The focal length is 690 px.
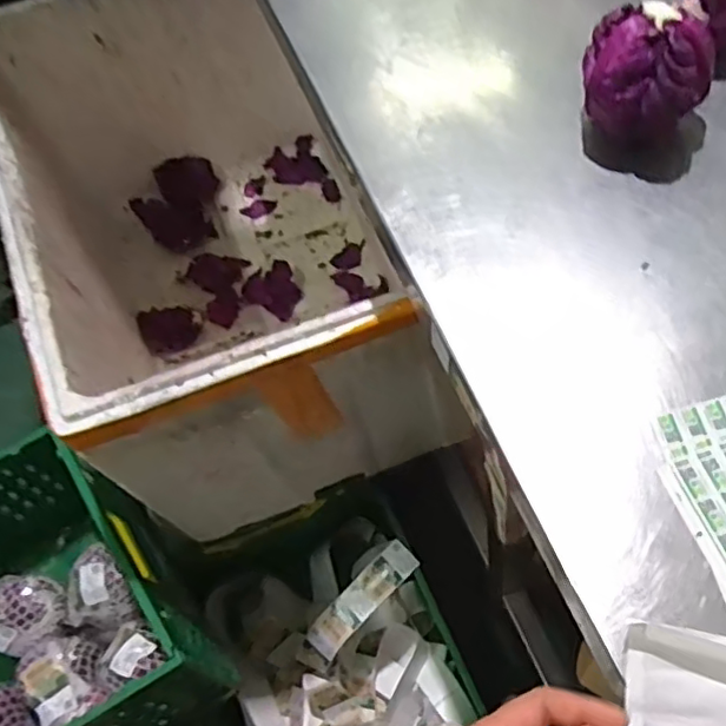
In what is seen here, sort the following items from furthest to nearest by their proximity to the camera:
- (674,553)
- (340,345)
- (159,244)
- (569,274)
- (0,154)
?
1. (159,244)
2. (0,154)
3. (340,345)
4. (569,274)
5. (674,553)

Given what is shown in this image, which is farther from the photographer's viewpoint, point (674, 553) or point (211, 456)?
point (211, 456)

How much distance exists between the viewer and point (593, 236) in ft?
1.984

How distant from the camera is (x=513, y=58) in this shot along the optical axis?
0.728m

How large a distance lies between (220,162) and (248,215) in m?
0.090

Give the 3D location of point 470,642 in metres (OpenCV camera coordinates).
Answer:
(0.167, 0.437, 1.017)

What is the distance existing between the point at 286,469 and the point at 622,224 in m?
0.524

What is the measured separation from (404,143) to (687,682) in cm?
51.5

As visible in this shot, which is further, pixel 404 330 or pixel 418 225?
pixel 404 330

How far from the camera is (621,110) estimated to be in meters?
0.595

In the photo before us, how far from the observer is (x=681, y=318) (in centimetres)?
53.9

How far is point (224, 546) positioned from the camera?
117.4cm

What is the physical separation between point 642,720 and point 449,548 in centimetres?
67.1

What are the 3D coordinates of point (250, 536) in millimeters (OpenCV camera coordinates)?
(-177, 295, 1182)

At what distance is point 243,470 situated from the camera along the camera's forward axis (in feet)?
2.966

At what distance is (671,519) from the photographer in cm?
45.3

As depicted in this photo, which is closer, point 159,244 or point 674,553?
point 674,553

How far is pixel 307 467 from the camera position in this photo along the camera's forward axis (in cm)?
93.4

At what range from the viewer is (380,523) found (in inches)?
44.07

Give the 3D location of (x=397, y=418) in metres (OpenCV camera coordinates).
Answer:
(0.050, 0.075, 0.892)

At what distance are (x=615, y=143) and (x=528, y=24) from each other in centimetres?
20.9

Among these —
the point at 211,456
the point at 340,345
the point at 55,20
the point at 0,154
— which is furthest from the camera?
the point at 55,20

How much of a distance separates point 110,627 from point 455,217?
29.39 inches
